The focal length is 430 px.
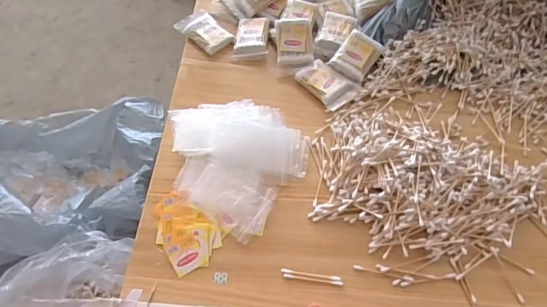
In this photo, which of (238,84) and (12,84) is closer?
(238,84)

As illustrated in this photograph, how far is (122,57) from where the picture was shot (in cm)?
135.7

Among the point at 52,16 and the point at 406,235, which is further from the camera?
the point at 52,16

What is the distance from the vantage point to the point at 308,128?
0.62m

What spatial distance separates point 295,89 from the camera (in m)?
0.66

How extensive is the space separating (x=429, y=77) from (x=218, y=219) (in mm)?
375

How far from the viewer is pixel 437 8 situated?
0.72 m

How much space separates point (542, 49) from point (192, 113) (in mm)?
541

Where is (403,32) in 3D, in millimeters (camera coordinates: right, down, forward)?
(201, -188, 671)

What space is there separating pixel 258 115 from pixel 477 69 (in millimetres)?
337

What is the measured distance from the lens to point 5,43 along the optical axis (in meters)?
1.41

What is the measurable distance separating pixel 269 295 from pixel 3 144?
0.94 m

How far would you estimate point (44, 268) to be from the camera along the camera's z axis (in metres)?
0.77

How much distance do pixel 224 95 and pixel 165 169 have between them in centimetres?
16.2

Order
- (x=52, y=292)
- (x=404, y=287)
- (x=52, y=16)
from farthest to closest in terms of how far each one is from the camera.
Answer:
1. (x=52, y=16)
2. (x=52, y=292)
3. (x=404, y=287)

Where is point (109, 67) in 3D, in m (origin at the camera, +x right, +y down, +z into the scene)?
(-0.505, -0.265, 1.340)

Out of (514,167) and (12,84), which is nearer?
(514,167)

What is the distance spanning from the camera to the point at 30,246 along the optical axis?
0.86 meters

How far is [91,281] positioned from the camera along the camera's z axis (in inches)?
32.83

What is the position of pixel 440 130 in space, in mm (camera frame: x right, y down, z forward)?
(231, -32, 602)

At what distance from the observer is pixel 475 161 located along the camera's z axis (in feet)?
1.82

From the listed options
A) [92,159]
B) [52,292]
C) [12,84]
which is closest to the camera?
[52,292]

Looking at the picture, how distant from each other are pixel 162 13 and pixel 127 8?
0.451 feet
